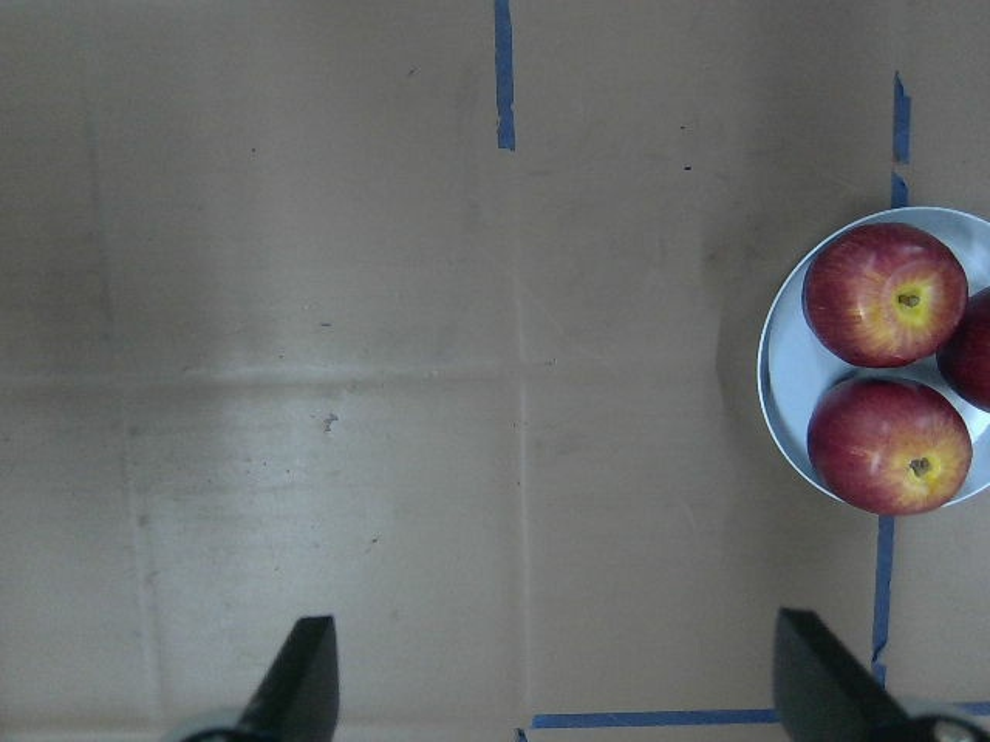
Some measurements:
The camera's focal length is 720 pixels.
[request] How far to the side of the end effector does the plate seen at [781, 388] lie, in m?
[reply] right by 0.159 metres
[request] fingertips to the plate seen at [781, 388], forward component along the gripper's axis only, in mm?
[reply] ~284 millimetres
